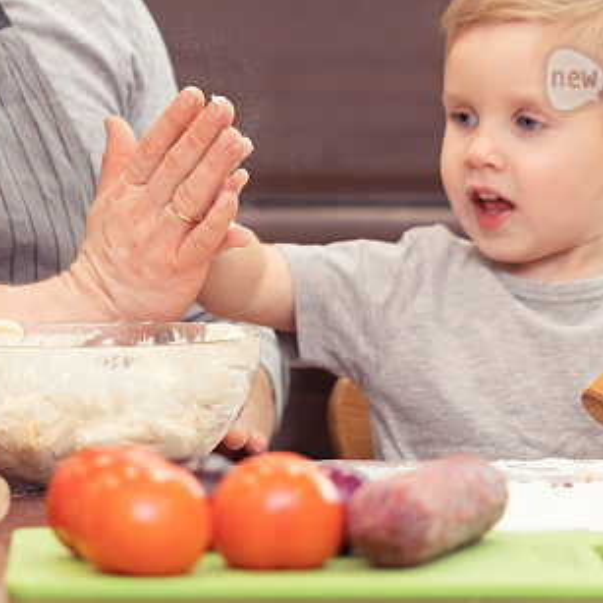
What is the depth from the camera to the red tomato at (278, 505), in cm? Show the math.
Opposite edges: (211, 512), (345, 512)
True span across the view ≈ 6.9 cm
Span in pixels = 345 - 211 = 134 px
Focal length ≈ 3880 px
Distance from the camera = focal length × true span / span in pixels = 3880 × 6.9 / 134 = 199.8 cm
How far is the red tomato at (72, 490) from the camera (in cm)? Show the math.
Opposite edges: (121, 445), (70, 553)
True span across the view ≈ 6.2 cm
Span in pixels = √((121 - 70)² + (553 - 445)²) = 119 px
Distance from the camera = focal length × true span / span in pixels = 3880 × 6.2 / 119 = 202.2 cm
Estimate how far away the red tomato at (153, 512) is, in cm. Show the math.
Opposite edges: (78, 512), (211, 513)
True span across the view ≈ 6.8 cm
Span in pixels = √((211 - 78)² + (513 - 512)²) = 133 px
Distance from the camera = focal length × true span / span in pixels = 3880 × 6.8 / 133 = 198.4 cm
